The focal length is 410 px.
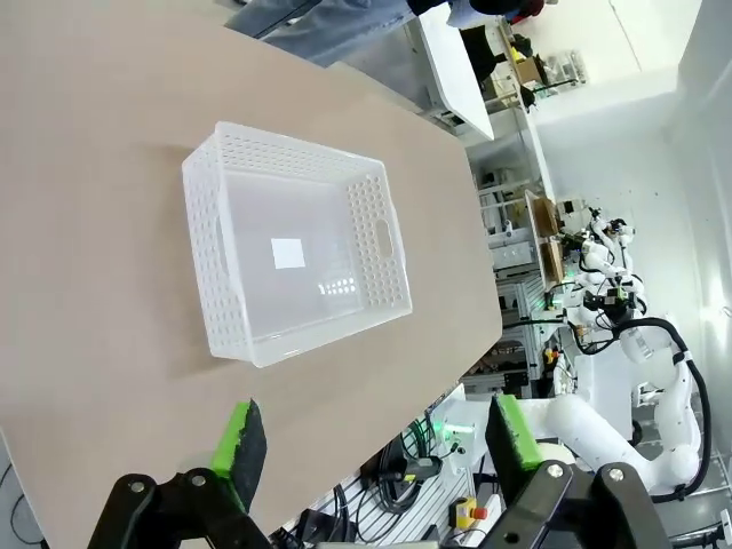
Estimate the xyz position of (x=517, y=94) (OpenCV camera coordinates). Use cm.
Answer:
(121.3, -149.1, 295.8)

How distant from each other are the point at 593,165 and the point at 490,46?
1296 mm

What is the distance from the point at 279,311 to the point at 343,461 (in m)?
0.212

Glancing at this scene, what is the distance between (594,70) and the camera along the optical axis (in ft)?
9.721

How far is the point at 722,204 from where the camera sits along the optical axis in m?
2.419

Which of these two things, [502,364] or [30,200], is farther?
[502,364]

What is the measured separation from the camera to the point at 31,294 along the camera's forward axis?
0.782 feet

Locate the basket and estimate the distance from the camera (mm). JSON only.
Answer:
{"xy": [295, 245], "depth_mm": 497}

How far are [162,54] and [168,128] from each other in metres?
0.091

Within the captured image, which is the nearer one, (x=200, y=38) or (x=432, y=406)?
(x=200, y=38)

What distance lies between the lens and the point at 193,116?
0.392 metres

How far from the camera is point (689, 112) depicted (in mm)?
2472

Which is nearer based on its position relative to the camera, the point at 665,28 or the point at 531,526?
the point at 531,526

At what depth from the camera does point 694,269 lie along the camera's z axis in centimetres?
263.7

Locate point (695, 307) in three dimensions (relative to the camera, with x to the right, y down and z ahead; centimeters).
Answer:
(270.8, 22.0, 264.6)

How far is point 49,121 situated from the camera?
25.7 centimetres

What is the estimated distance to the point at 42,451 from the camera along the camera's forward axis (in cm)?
22.0

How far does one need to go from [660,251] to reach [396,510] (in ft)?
10.399
